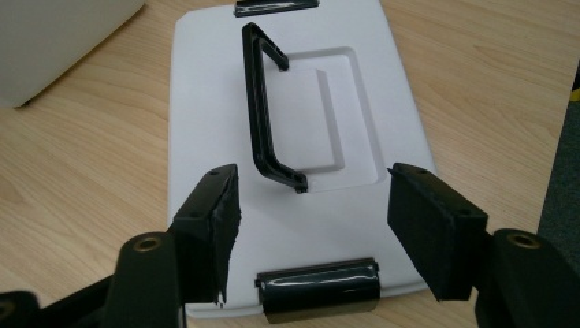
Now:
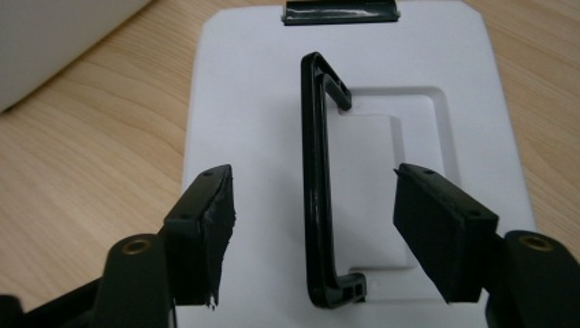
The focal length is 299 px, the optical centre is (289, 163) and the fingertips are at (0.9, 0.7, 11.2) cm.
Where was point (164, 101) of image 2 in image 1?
[151, 85]
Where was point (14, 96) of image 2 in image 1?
[30, 92]
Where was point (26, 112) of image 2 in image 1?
[42, 104]
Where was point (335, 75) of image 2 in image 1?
[271, 41]
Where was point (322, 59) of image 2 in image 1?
[257, 27]
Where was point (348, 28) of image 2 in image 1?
[282, 14]
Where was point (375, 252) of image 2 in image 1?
[311, 158]
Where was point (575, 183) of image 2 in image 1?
[461, 108]
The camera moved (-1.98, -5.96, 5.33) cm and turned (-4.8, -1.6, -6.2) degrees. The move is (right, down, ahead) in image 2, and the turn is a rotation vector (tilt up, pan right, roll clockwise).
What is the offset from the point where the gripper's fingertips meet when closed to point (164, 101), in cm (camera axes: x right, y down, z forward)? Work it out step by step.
Same point in image 1: (151, 85)
Lens distortion: small
Corrected for the turn = (151, 85) rotated by (4.8, 1.6, 6.2) degrees = (168, 44)
Disparity in y = 44 - 101 = -57 px
Pixels from centre = 44 - 163 = -119 px
Depth = (focal length · move down - pixels from centre · move ahead) / disparity = (299 · (-5.96) - (-119) · 5.33) / (-57) = (-1782.04 - (-634.27)) / (-57) = -1147.77 / (-57) = 20.1 cm
Right of the camera = (x - centre x) · depth / focal length = (164 - 289) · 20.1 / 299 = -8.4 cm
Down from the camera = (y - centre y) · depth / focal length = (101 - 163) · 20.1 / 299 = -4.2 cm
Offset = (right, down, depth) - fingertips = (-8.4, -4.2, 20.1) - (0.9, 0.7, 11.2) = (-9.3, -4.9, 8.9) cm
Between the fingers? no
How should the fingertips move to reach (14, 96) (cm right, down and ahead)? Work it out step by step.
Same point in image 1: (30, 92)
Lens distortion: small
Corrected for the turn = (30, 92) rotated by (4.8, 1.6, 6.2) degrees = (48, 39)
Disparity in y = 39 - 96 = -57 px
Pixels from centre = 39 - 163 = -124 px
Depth = (focal length · move down - pixels from centre · move ahead) / disparity = (299 · (-5.96) - (-124) · 5.33) / (-57) = (-1782.04 - (-660.92)) / (-57) = -1121.12 / (-57) = 19.7 cm
Right of the camera ≈ -18.3 cm
Down from the camera ≈ -4.5 cm
Offset = (right, down, depth) - fingertips = (-18.3, -4.5, 19.7) - (0.9, 0.7, 11.2) = (-19.2, -5.2, 8.5) cm
Between the fingers? no
